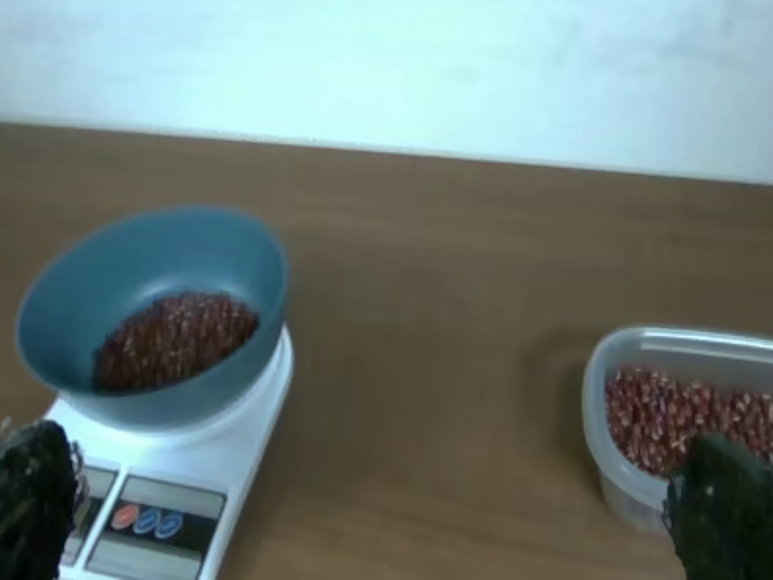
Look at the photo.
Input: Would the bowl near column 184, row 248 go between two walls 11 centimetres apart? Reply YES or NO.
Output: NO
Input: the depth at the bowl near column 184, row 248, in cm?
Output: It's about 47 centimetres away.
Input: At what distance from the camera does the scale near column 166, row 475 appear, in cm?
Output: Roughly 39 centimetres from the viewpoint.
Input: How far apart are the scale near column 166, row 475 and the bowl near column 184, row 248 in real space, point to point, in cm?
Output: Roughly 16 centimetres.
